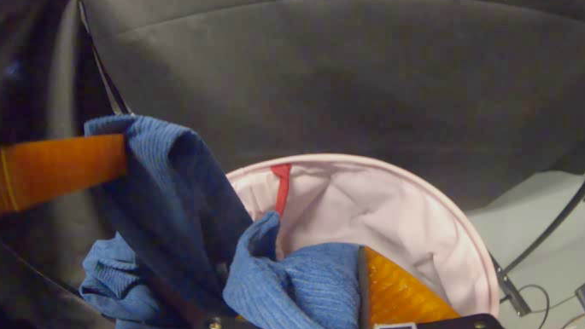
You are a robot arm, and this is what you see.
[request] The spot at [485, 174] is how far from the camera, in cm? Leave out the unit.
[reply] 63.7
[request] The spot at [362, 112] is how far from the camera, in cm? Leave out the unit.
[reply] 55.5
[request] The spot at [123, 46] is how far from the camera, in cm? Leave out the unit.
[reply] 45.4
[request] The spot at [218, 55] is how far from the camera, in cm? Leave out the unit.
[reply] 49.1
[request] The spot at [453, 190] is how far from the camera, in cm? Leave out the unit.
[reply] 72.5
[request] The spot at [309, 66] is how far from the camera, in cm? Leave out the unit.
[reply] 49.3
